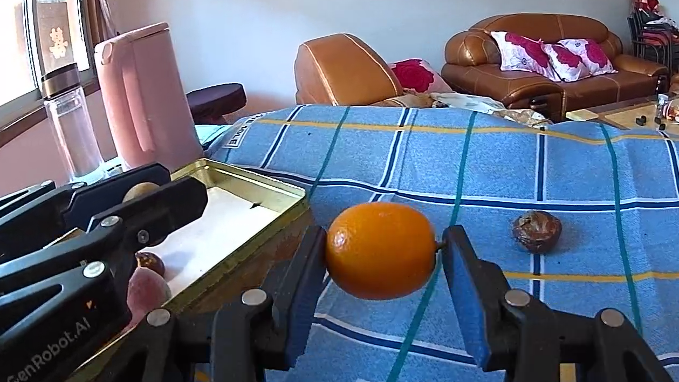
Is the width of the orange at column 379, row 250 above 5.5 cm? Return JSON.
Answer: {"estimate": false}
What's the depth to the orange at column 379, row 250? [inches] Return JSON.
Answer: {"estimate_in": 4.0}
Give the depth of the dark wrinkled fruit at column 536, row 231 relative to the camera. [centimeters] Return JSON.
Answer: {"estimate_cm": 23.8}
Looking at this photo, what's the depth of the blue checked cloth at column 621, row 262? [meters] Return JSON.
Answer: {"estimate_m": 0.205}
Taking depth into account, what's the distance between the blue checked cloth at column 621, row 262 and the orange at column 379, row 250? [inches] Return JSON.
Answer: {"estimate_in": 9.0}
